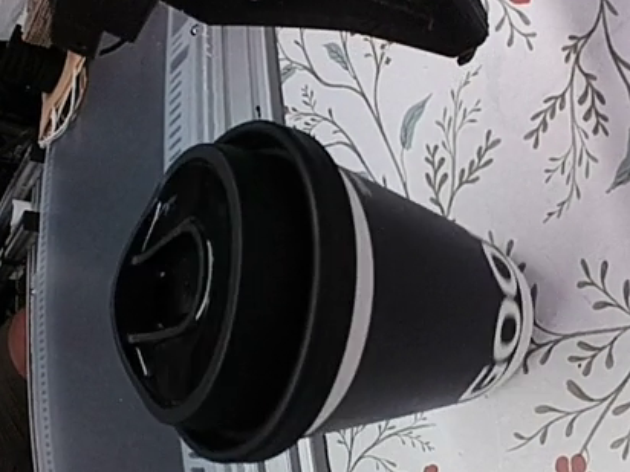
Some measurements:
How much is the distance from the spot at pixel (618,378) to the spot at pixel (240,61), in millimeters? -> 308 millimeters.
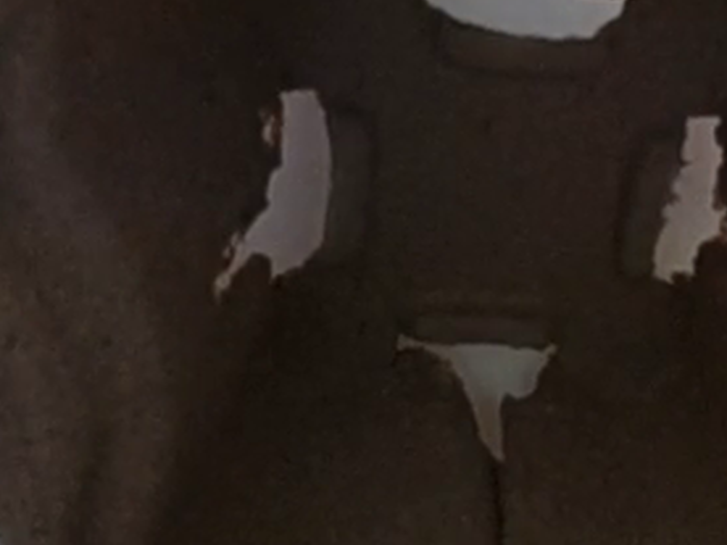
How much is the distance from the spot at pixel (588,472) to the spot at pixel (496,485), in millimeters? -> 13 millimeters.
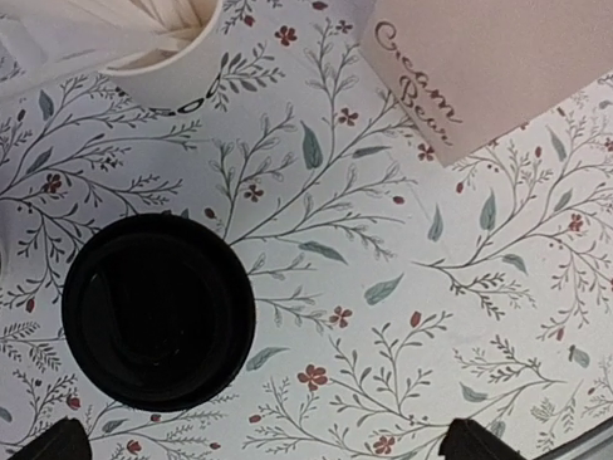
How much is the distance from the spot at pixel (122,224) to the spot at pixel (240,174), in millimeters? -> 130 millimeters.
